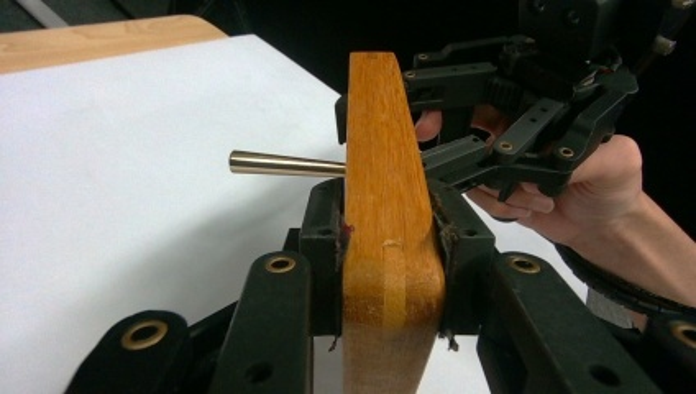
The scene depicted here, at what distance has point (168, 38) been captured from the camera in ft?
1.406

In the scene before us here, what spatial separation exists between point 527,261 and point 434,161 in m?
0.059

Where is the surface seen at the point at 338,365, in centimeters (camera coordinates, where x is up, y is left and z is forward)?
(-10.8, 0.5, 22.6)

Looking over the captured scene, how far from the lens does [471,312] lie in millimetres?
75

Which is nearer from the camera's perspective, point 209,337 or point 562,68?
point 209,337

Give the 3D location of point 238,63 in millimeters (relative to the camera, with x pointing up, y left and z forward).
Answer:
(157, 127, 418)

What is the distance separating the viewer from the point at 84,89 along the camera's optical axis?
0.988 feet

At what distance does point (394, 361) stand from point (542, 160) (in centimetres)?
10.5

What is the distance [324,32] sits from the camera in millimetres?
1082

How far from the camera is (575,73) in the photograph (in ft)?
0.543

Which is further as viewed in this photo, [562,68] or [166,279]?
[166,279]

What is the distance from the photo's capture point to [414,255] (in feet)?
0.243

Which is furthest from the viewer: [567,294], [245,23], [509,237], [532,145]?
[245,23]

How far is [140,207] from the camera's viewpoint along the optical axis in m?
0.244

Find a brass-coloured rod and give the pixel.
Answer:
(286, 166)

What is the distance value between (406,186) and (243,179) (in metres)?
0.230

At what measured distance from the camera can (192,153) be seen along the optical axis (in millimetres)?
296

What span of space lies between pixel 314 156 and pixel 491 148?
0.230 metres
